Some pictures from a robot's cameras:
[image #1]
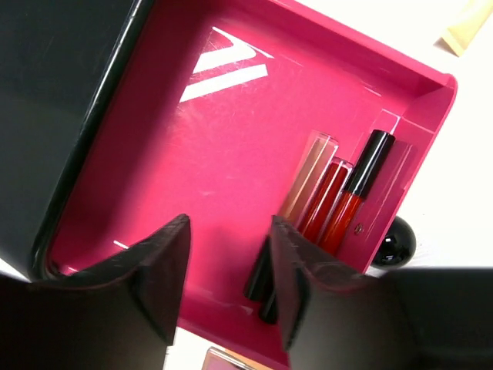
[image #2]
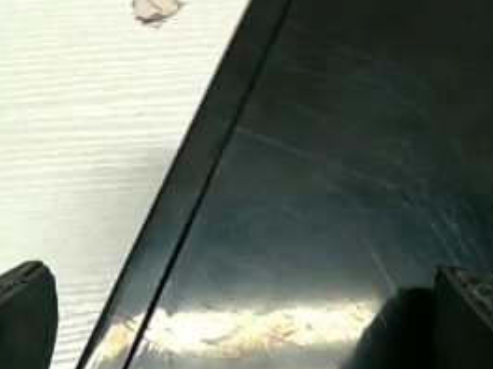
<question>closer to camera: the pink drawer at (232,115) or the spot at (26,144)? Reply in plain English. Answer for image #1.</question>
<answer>I'd say the spot at (26,144).</answer>
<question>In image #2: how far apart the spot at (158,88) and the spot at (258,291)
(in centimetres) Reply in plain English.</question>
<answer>It comes to 23.6 cm.</answer>
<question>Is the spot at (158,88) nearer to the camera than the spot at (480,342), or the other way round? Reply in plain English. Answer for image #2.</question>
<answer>The spot at (480,342) is closer to the camera.</answer>
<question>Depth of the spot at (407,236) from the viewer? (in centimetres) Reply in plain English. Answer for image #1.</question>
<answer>The depth is 15.4 cm.</answer>
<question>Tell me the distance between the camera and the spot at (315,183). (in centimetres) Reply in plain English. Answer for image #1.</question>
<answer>Roughly 17.1 cm.</answer>
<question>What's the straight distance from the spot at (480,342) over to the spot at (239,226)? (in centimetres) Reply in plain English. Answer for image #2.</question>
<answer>Straight line: 5.0 cm.</answer>
